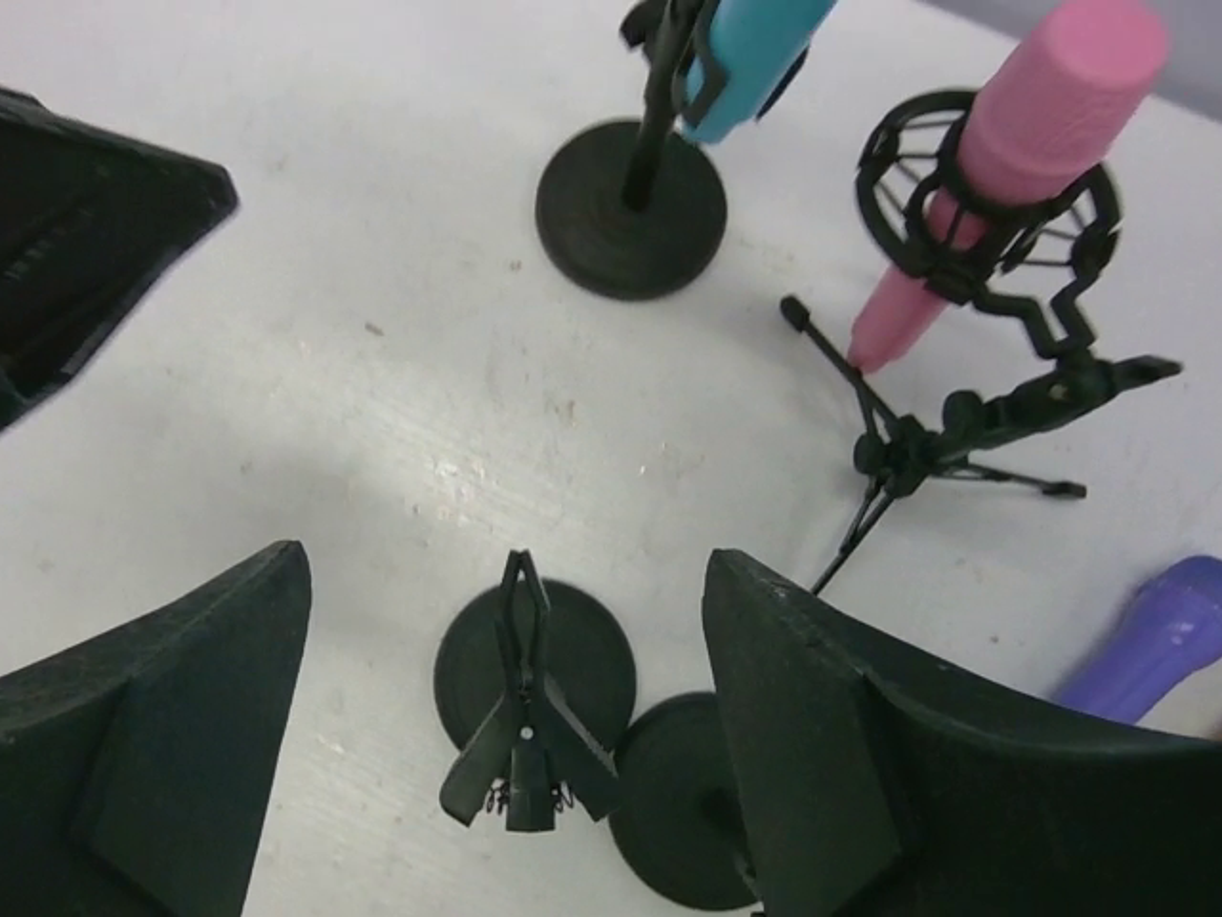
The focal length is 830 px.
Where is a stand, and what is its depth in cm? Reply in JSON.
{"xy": [535, 679], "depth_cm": 23.8}
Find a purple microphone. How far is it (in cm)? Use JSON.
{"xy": [1192, 610], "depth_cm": 42.4}
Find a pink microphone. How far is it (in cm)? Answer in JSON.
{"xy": [1064, 94], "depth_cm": 25.2}
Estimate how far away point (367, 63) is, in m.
0.530
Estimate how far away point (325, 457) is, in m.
0.484
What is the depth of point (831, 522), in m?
0.474
